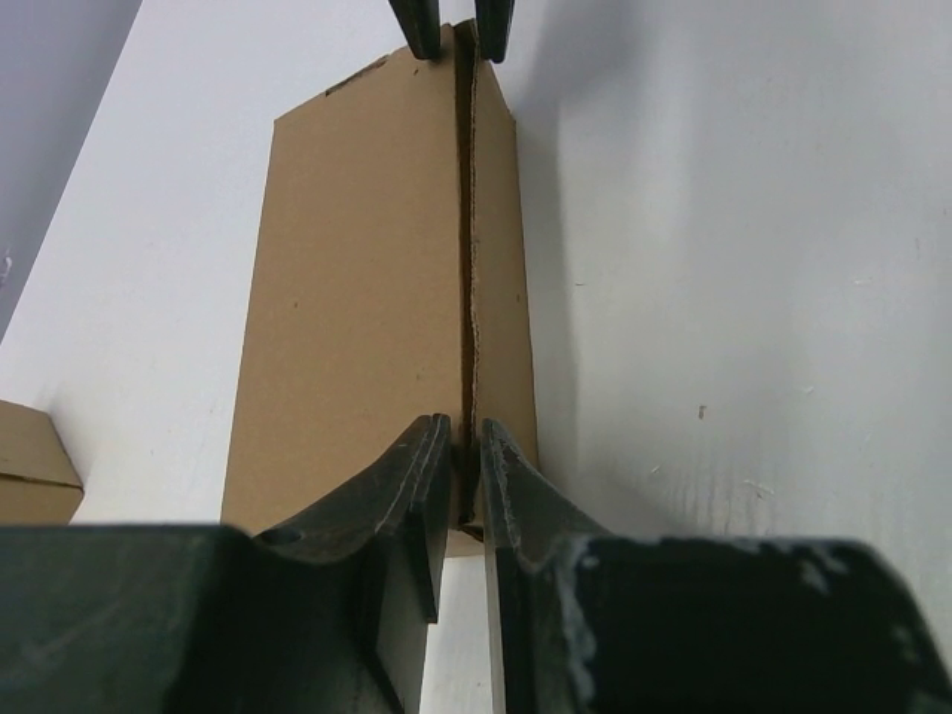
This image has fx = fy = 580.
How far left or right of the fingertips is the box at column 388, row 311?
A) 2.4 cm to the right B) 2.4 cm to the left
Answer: B)
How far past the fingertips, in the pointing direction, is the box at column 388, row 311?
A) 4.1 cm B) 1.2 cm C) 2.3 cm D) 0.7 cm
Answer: A)
